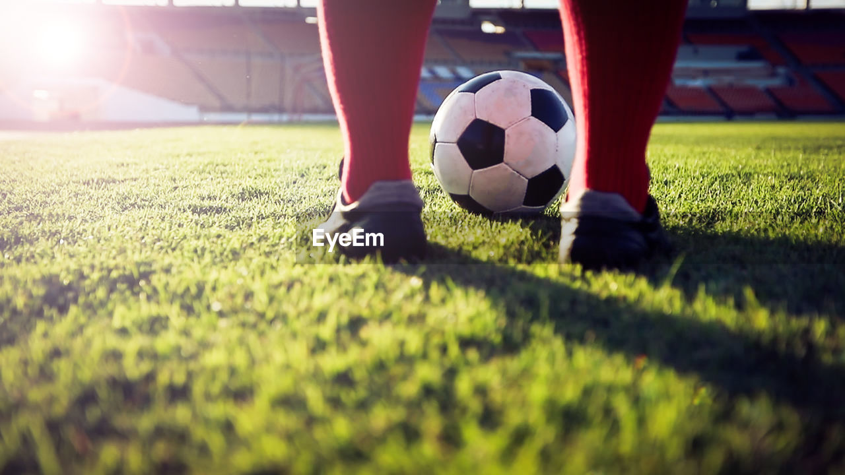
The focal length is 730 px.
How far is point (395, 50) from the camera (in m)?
0.904
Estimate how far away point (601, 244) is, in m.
0.893
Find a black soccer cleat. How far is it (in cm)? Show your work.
Location: (609, 231)
Edges: (561, 226), (667, 237)
Size in pixels = sqrt((667 - 561)**2 + (237 - 226)**2) = 107 px
Real size ~ 13.3 cm
Depth = focal length * real size / size in pixels = 730 * 13.3 / 107 = 90.7 cm
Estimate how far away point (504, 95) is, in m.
1.021
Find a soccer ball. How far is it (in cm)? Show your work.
Location: (504, 144)
Edges: (433, 167), (573, 119)
Size in pixels = sqrt((573 - 433)**2 + (167 - 119)**2) = 148 px
Real size ~ 20.9 cm
Depth = focal length * real size / size in pixels = 730 * 20.9 / 148 = 103.1 cm
